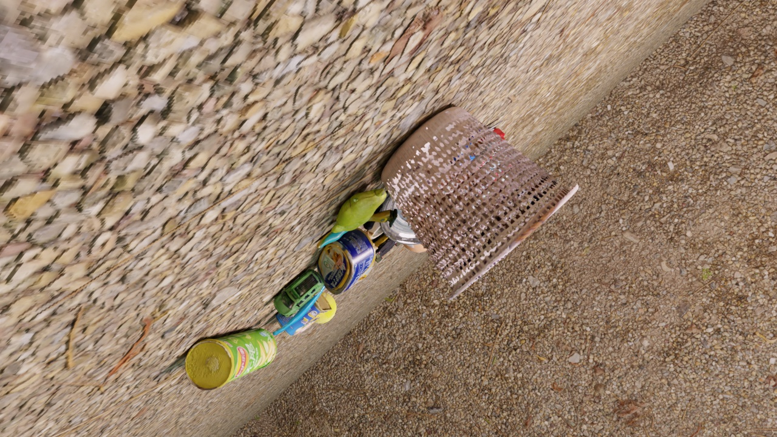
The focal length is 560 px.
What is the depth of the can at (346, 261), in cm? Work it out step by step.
Edge pixels: (322, 277), (373, 244)
True span across the view ≈ 9.9 cm
Span in the image = √((373 - 322)² + (277 - 244)²) = 61 px
Distance from the camera = focal length · true span / span in the image = 560 · 9.9 / 61 = 90.9 cm
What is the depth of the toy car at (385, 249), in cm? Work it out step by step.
Edge pixels: (395, 241), (375, 261)
True span across the view ≈ 5.9 cm
Span in the image = √((395 - 375)² + (261 - 241)²) = 28 px
Distance from the camera = focal length · true span / span in the image = 560 · 5.9 / 28 = 118.0 cm
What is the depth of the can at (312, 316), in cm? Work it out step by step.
Edge pixels: (280, 324), (334, 299)
True span across the view ≈ 11.7 cm
Span in the image = √((334 - 280)² + (324 - 299)²) = 60 px
Distance from the camera = focal length · true span / span in the image = 560 · 11.7 / 60 = 109.2 cm
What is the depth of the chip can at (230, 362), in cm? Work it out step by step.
Edge pixels: (186, 372), (276, 342)
True span across the view ≈ 15.2 cm
Span in the image = √((276 - 186)² + (372 - 342)²) = 95 px
Distance from the camera = focal length · true span / span in the image = 560 · 15.2 / 95 = 89.6 cm
